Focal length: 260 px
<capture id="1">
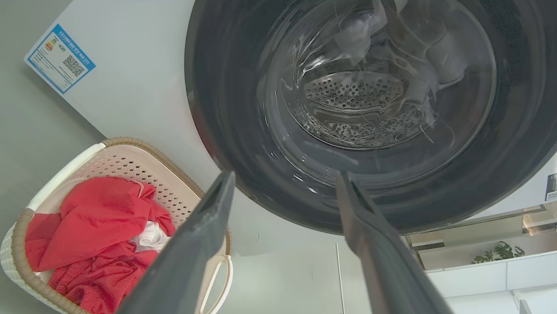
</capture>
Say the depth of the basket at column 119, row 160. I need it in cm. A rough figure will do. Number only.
41
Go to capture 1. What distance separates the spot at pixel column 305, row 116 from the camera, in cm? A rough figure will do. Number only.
42
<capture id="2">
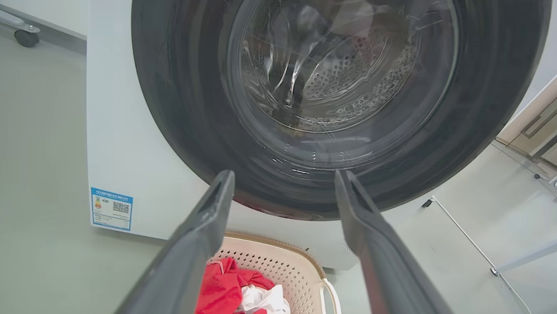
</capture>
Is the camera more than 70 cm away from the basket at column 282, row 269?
No.
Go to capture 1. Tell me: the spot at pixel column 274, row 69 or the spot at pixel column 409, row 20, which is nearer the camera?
spot at pixel column 409, row 20
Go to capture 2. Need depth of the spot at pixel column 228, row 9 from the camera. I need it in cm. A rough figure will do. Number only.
30
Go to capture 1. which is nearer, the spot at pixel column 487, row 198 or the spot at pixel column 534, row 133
spot at pixel column 534, row 133
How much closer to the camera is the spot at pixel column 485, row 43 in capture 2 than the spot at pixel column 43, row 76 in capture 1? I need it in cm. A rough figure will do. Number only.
13
